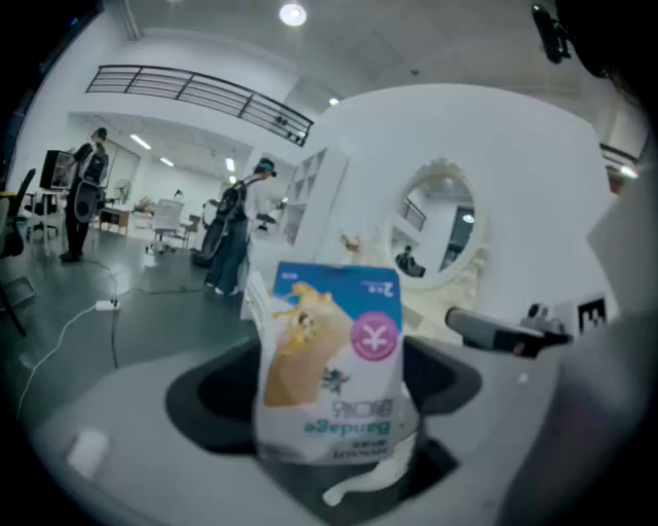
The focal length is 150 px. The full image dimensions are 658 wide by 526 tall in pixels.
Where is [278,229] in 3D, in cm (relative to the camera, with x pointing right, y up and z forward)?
(-69.2, 45.1, 199.1)

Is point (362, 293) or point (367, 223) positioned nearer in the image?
point (362, 293)

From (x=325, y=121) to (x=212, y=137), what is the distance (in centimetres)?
229.3

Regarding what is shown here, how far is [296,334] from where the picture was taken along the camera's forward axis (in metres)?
0.090

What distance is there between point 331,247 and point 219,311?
1278 millimetres

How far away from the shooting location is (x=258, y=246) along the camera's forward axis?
4.084 ft

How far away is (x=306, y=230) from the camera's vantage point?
1.424 metres

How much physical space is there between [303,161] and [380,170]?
1.227 m

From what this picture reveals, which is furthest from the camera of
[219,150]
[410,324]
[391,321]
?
[219,150]

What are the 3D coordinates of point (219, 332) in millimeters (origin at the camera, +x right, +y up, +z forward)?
(-931, -586, 1084)

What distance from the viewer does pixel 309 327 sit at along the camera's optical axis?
92 millimetres

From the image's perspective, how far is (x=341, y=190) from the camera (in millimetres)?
1395

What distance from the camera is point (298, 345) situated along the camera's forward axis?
0.289 ft

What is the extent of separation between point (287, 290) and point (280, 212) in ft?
7.361

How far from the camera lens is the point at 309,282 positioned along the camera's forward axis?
3.99 inches

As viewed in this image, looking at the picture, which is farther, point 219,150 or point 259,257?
point 219,150

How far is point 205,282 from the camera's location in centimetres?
164.5

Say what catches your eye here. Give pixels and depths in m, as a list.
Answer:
- packet [331, 359]: 0.086 m
